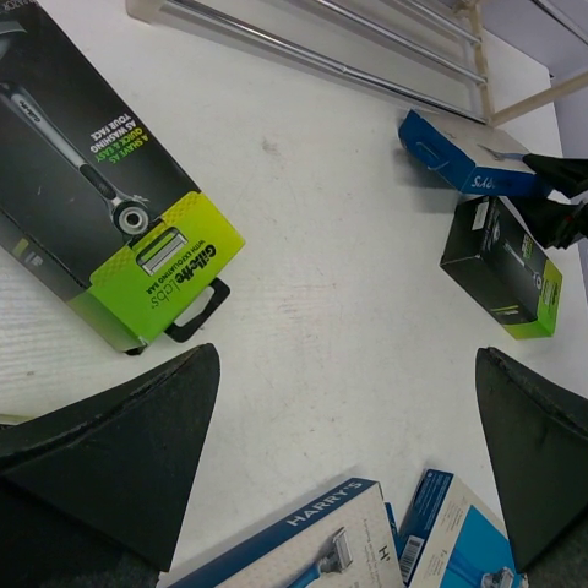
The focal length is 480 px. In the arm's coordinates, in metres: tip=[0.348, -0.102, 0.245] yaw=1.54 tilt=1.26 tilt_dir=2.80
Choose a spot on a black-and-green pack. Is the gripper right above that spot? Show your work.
Black-and-green pack: pixel (82, 195)
Going straight down, the gripper lands at: (123, 386)
Gap right in the image ≈ -0.051 m
Gap up in the image ≈ 0.098 m
Image right, in the arm's axes = (cos(yaw), sin(yaw)) = (cos(1.54), sin(1.54)) = (0.031, 1.000)
Image up, in the arm's axes = (-sin(yaw), cos(yaw)) = (-1.000, 0.031)
Move = gap right * image right + gap up * image up = -0.051 * (0.031, 1.000) + 0.098 * (-1.000, 0.031) = (-0.100, -0.048) m
New position = tip + move = (0.348, -0.102) + (-0.100, -0.048) = (0.248, -0.150) m
Length of the move = sqrt((-0.100)^2 + (-0.048)^2) = 0.111 m
Lined up (within 0.02 m)? 0.111 >= 0.02, so no
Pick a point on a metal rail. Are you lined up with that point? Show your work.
Metal rail: pixel (257, 36)
Going straight down, the gripper lands at: (123, 386)
Gap right in the image ≈ 0.060 m
Gap up in the image ≈ 0.294 m
Image right, in the arm's axes = (cos(yaw), sin(yaw)) = (cos(1.54), sin(1.54)) = (0.031, 1.000)
Image up, in the arm's axes = (-sin(yaw), cos(yaw)) = (-1.000, 0.031)
Move = gap right * image right + gap up * image up = 0.060 * (0.031, 1.000) + 0.294 * (-1.000, 0.031) = (-0.292, 0.069) m
New position = tip + move = (0.348, -0.102) + (-0.292, 0.069) = (0.056, -0.033) m
Length of the move = sqrt((-0.292)^2 + 0.069^2) = 0.300 m
Lined up (within 0.02 m)? 0.300 >= 0.02, so no
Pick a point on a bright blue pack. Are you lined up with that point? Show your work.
Bright blue pack: pixel (478, 158)
Going straight down, the gripper lands at: (123, 386)
Gap right in the image ≈ 0.283 m
Gap up in the image ≈ 0.242 m
Image right, in the arm's axes = (cos(yaw), sin(yaw)) = (cos(1.54), sin(1.54)) = (0.031, 1.000)
Image up, in the arm's axes = (-sin(yaw), cos(yaw)) = (-1.000, 0.031)
Move = gap right * image right + gap up * image up = 0.283 * (0.031, 1.000) + 0.242 * (-1.000, 0.031) = (-0.233, 0.291) m
New position = tip + move = (0.348, -0.102) + (-0.233, 0.291) = (0.115, 0.189) m
Length of the move = sqrt((-0.233)^2 + 0.291^2) = 0.373 m
Lined up (within 0.02 m)? 0.373 >= 0.02, so no
